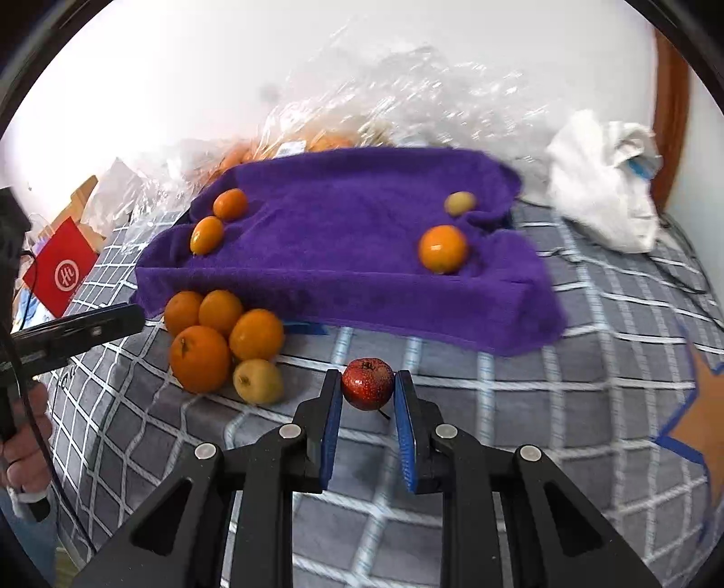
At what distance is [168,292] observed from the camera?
19.8 cm

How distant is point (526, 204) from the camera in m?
0.244

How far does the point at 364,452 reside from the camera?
0.397 ft

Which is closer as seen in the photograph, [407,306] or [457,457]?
[457,457]

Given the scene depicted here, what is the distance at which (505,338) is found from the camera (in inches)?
5.56

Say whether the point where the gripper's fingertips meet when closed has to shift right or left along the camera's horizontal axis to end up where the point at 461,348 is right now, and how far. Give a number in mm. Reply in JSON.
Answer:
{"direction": "right", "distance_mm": 53}

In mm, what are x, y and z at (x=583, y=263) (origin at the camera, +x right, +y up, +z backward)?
(178, 37, -179)

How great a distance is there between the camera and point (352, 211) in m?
0.251

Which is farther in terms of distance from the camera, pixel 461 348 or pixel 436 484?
pixel 461 348

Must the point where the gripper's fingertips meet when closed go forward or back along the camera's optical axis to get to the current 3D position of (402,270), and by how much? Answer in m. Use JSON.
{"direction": "forward", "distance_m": 0.063}

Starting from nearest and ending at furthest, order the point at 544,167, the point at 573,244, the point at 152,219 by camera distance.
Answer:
the point at 573,244 < the point at 544,167 < the point at 152,219

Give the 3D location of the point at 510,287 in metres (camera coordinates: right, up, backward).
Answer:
(0.074, 0.011, -0.132)

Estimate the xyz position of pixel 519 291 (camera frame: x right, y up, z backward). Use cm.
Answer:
(7.9, 0.8, -13.1)

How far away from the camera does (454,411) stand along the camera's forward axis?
0.130 meters

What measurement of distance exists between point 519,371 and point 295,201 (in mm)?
266

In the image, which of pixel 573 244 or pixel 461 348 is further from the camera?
pixel 573 244

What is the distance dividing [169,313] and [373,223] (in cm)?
18.2

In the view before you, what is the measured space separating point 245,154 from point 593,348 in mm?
533

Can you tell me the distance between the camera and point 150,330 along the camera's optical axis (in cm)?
19.3

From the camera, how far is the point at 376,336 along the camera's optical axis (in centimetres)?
16.9

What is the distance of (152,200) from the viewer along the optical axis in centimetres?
32.6

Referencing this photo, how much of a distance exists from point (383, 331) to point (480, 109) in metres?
0.337

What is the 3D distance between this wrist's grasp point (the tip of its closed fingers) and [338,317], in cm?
5.6

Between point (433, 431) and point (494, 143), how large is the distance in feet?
1.218

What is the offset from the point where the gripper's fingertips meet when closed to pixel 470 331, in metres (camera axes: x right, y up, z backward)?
(0.056, 0.023, -0.019)

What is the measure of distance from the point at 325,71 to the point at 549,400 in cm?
47.4

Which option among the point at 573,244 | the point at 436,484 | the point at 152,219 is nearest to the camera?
the point at 436,484
